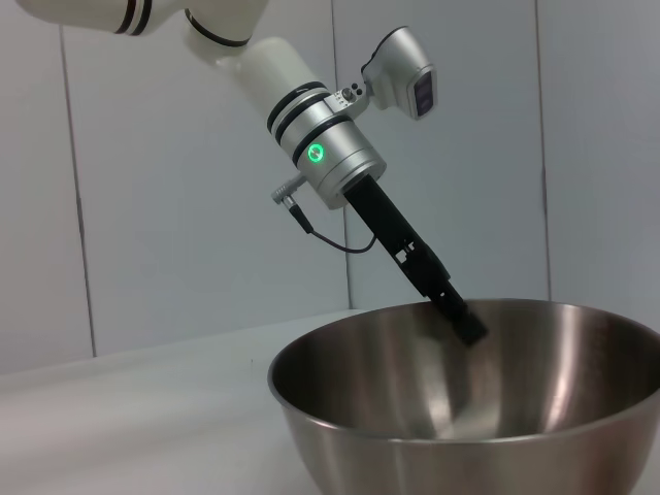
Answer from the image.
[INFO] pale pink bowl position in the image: Not in frame.
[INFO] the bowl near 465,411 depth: 44.5 centimetres.
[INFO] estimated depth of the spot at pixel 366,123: 96.8 centimetres.
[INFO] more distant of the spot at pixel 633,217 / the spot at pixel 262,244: The spot at pixel 262,244.
